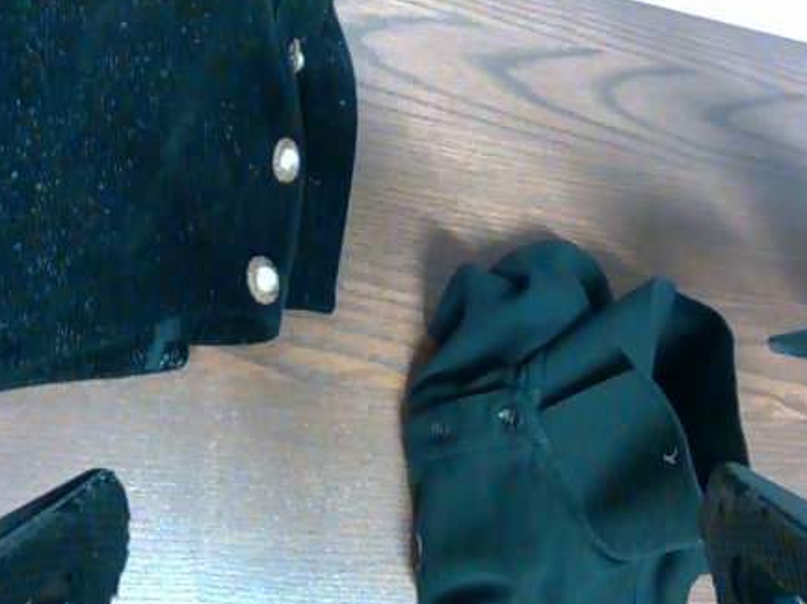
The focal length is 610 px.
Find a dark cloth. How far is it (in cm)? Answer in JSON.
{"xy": [573, 422], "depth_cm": 29.2}
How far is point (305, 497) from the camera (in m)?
0.335
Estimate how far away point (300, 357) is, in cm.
35.8
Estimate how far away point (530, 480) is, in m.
0.296
